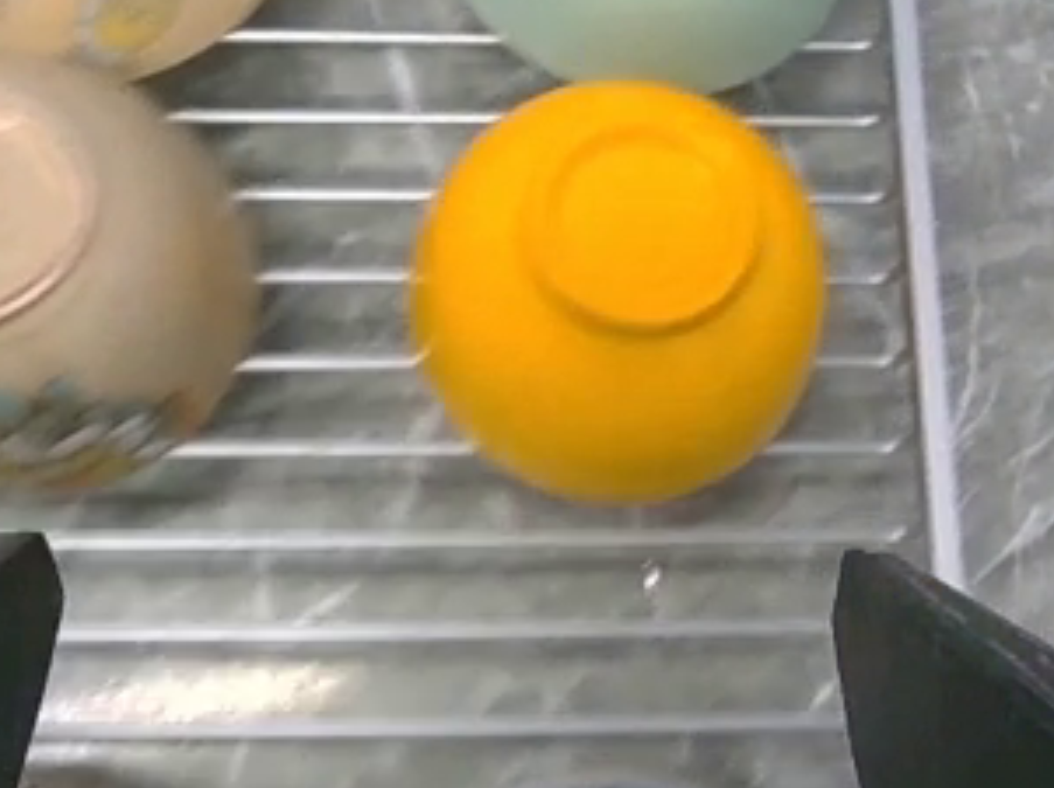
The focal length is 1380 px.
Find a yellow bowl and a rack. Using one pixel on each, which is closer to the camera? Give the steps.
Yellow bowl: pixel (614, 288), depth ≈ 30.8 cm
Rack: pixel (334, 632), depth ≈ 38.6 cm
Comparison: 30.8 < 38.6
Closer to the camera: yellow bowl
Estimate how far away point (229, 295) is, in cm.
34.5
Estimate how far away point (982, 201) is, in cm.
42.9
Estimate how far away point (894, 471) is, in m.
0.407
